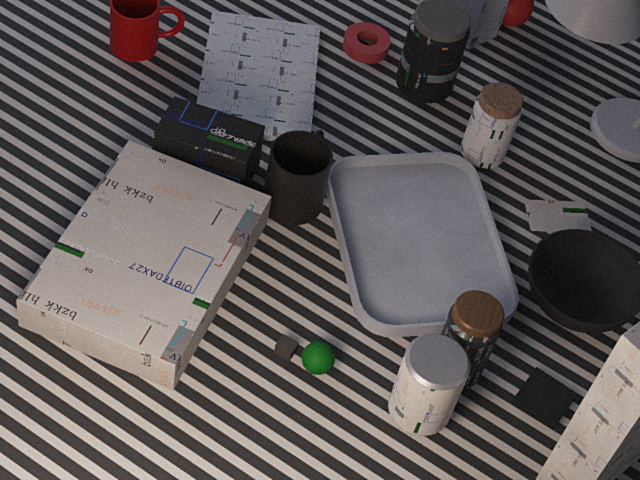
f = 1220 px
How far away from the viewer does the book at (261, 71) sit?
Approximately 5.7 ft
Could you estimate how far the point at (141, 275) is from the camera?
Approximately 4.7 ft
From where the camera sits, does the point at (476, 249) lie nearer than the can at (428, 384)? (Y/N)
N
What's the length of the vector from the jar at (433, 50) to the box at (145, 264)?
Approximately 1.7 ft
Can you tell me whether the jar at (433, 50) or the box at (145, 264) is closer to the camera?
The box
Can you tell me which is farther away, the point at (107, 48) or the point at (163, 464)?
The point at (107, 48)
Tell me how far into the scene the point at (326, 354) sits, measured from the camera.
Approximately 4.6 ft
